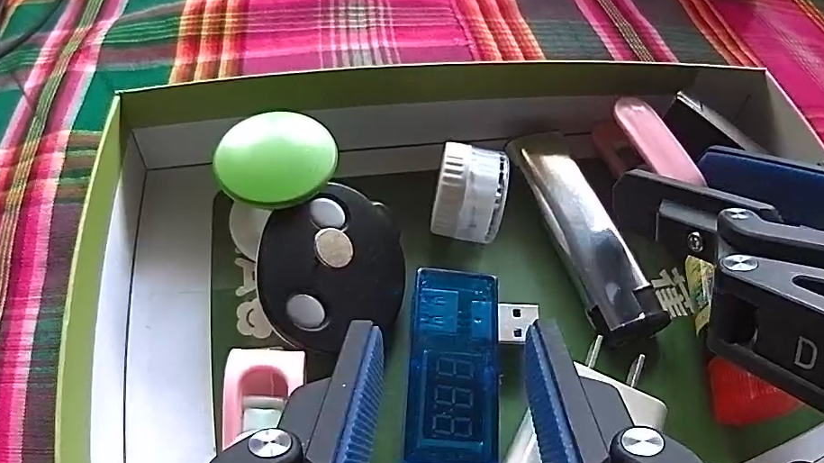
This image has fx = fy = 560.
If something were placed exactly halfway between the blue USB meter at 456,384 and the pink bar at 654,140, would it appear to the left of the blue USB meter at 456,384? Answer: no
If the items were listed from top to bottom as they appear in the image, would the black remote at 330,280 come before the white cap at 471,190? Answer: no
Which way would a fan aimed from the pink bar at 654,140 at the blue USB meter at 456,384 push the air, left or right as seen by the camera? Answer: left
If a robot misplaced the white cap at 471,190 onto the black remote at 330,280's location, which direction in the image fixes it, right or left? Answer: right
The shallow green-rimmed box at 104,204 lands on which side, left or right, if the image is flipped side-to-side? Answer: right
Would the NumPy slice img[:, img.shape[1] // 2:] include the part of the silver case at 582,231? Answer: yes
